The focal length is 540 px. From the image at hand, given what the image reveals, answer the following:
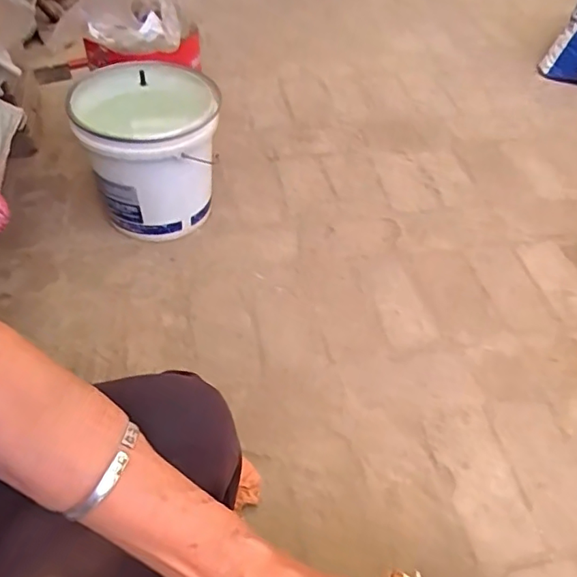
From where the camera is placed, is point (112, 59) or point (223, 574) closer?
point (223, 574)

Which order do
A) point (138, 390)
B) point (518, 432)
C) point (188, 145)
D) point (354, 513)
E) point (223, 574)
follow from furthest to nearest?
1. point (188, 145)
2. point (518, 432)
3. point (354, 513)
4. point (138, 390)
5. point (223, 574)

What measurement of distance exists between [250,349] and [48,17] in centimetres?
128.0

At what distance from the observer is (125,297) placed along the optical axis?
103.4 cm

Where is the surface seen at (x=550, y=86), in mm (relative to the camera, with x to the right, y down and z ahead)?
(792, -611, 1633)

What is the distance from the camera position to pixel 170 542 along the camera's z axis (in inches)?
12.12

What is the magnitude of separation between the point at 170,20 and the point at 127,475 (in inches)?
38.98

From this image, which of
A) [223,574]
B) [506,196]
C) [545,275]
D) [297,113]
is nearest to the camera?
[223,574]

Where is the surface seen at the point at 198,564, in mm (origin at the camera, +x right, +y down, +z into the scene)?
(-50, 155, 303)

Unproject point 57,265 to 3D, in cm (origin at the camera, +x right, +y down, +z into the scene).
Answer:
(-46.4, -4.6, 108.7)

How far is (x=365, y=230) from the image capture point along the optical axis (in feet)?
3.965

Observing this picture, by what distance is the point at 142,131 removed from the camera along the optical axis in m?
1.086

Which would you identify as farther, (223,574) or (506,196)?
(506,196)

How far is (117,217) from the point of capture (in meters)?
1.097

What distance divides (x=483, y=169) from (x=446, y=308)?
51.2 cm

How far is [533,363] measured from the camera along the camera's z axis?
0.971m

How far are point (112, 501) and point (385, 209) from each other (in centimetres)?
101.6

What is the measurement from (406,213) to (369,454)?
0.616 m

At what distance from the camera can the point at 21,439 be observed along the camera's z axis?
0.318 metres

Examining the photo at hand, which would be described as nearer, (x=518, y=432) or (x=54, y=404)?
(x=54, y=404)

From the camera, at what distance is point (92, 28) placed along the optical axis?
1135 millimetres

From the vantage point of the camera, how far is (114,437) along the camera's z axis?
329 millimetres

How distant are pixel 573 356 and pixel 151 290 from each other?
0.793 meters
